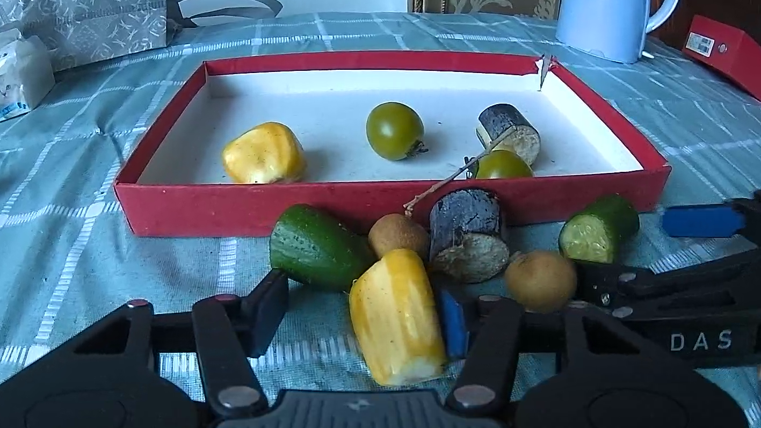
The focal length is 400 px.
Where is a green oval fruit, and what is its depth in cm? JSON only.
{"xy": [393, 128], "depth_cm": 23.5}
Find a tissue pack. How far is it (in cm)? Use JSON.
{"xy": [17, 92], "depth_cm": 31.6}
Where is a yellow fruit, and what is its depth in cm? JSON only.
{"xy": [268, 152], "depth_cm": 21.3}
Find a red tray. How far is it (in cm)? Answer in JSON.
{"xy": [172, 189], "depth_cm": 17.6}
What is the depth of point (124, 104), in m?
0.34
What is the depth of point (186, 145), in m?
0.26
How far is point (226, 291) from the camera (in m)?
0.17
